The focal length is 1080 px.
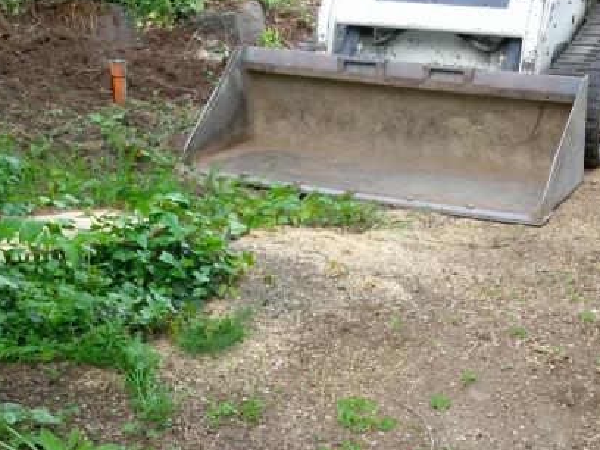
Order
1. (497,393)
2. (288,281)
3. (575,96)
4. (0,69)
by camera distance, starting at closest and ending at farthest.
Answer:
(497,393), (288,281), (575,96), (0,69)

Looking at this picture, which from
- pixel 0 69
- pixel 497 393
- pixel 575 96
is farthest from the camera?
pixel 0 69

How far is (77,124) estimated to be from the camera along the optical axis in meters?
7.25

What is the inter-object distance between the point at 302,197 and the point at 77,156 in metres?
1.44

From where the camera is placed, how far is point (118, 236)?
4.56 metres

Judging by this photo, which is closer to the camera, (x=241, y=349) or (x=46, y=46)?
(x=241, y=349)

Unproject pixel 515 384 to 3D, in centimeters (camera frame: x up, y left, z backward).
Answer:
(-60, -80, -407)

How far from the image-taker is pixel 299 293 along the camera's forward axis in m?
4.70

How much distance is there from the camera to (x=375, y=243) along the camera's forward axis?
5.47 metres

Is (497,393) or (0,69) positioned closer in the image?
(497,393)

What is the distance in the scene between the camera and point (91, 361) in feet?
12.6

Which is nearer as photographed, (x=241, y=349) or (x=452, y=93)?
(x=241, y=349)

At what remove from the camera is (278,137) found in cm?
685

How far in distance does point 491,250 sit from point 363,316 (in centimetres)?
119

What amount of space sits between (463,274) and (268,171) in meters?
1.67

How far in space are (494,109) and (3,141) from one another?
289 centimetres

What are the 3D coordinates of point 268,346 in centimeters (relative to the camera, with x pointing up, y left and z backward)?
(-47, 12, -421)

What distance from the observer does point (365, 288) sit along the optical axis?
189 inches

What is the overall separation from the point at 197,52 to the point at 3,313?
17.6ft

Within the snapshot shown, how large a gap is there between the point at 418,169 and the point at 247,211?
1261mm

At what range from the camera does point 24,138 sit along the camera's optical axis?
6.78 m

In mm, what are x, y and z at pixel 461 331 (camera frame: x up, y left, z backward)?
(-437, -657, -4461)

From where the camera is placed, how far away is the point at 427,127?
6.51 metres
